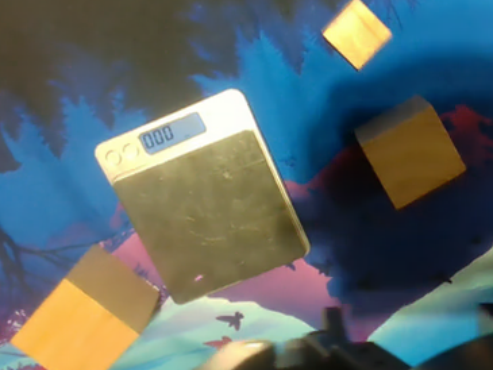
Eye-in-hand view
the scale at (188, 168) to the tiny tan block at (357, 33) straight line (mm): 140
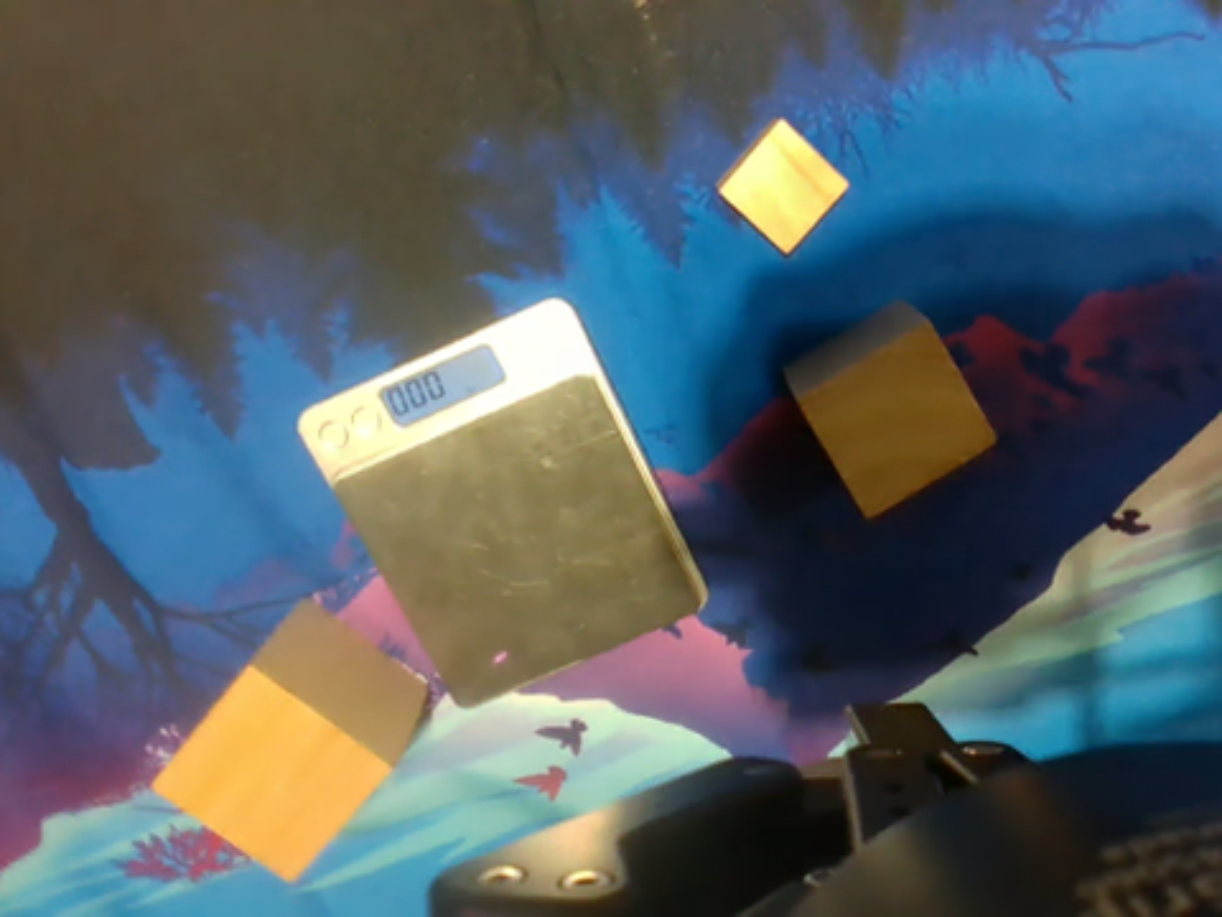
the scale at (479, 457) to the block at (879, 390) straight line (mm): 141
